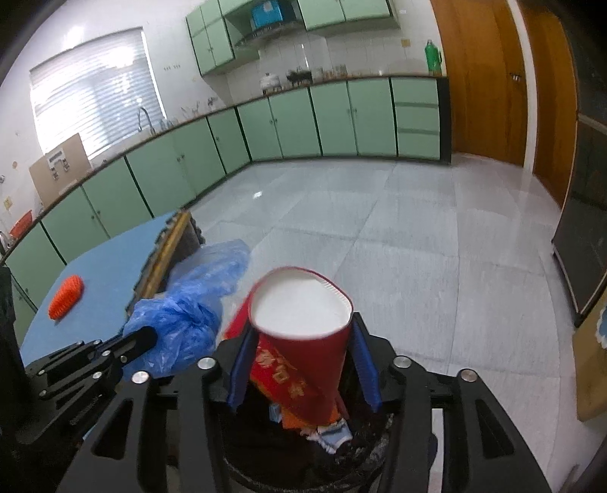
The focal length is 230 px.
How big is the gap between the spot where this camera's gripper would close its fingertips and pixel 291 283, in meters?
0.024

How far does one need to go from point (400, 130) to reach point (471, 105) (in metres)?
0.909

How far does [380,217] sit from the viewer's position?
1175 millimetres

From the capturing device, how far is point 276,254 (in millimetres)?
1117

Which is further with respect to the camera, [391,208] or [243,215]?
[243,215]

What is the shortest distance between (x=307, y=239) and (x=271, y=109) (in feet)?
5.404

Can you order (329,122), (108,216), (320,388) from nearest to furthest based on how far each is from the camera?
1. (320,388)
2. (108,216)
3. (329,122)

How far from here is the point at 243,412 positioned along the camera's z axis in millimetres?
394

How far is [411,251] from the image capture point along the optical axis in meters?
0.935

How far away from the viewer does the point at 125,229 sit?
1.456m

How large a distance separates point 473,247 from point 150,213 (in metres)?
2.225

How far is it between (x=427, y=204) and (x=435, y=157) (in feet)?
2.405

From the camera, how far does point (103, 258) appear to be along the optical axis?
0.395m

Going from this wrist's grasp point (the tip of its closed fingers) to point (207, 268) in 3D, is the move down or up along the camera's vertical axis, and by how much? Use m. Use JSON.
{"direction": "up", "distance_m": 0.027}

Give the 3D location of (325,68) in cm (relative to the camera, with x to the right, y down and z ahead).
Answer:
(19.4, -172.1, 159.4)

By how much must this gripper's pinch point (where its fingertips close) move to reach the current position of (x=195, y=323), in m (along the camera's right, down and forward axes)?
(-0.087, 0.015, 0.036)

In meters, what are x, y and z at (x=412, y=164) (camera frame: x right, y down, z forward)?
(0.915, -0.790, 1.694)

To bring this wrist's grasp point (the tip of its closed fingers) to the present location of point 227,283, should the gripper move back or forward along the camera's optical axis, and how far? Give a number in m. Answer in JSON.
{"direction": "forward", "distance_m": 0.062}

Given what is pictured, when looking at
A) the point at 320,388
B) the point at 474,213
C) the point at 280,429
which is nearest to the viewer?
the point at 320,388

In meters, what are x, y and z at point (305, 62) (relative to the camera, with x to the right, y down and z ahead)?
(0.023, -2.146, 1.891)

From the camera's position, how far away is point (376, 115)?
158.2 cm

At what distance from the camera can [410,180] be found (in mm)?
1462

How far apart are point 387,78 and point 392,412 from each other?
2.005m

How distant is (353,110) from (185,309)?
6.629 feet

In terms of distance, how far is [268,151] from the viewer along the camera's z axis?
233.5 centimetres

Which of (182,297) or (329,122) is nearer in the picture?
(182,297)

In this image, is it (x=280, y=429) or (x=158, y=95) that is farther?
(x=158, y=95)
